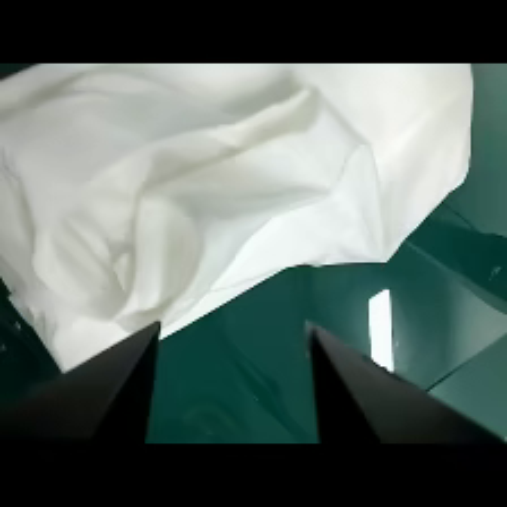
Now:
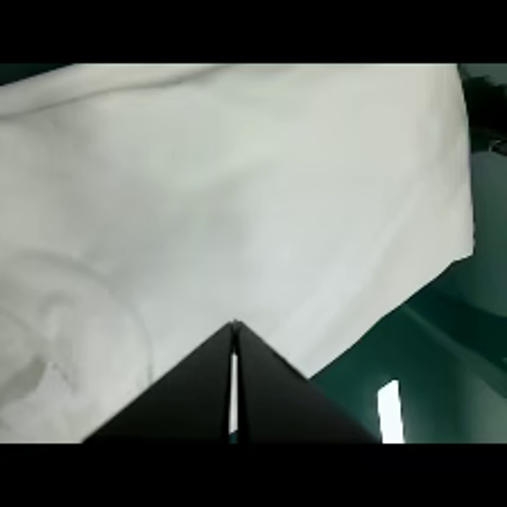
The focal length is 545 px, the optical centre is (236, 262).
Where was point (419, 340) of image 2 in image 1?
[408, 255]
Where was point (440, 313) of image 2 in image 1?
[427, 231]
